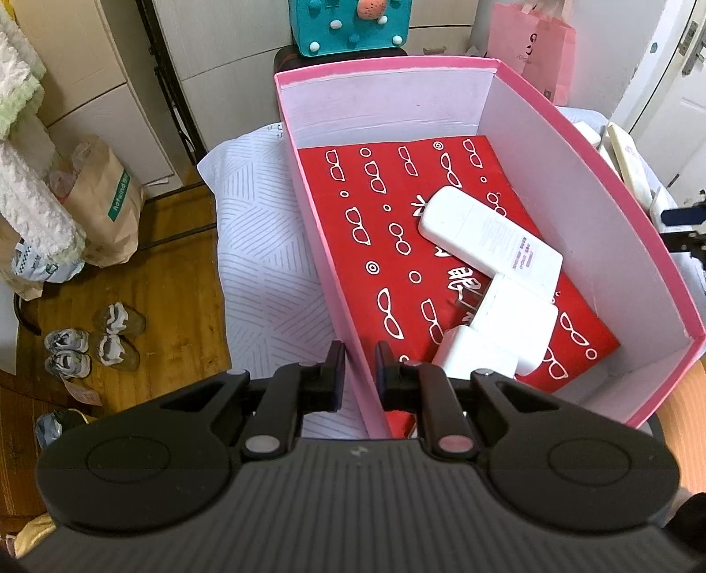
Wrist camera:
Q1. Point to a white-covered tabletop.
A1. 260,247

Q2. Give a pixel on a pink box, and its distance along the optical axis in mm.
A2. 587,145, 189 mm

